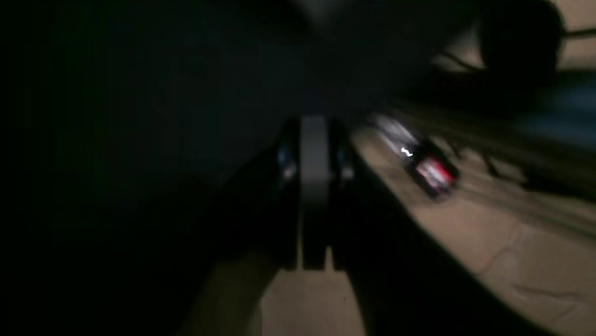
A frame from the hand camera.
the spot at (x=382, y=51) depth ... 0.159 m
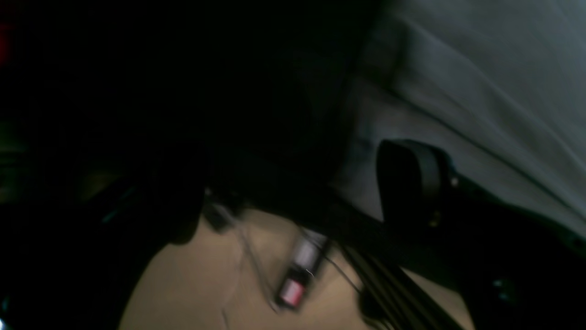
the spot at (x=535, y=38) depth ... 0.152 m
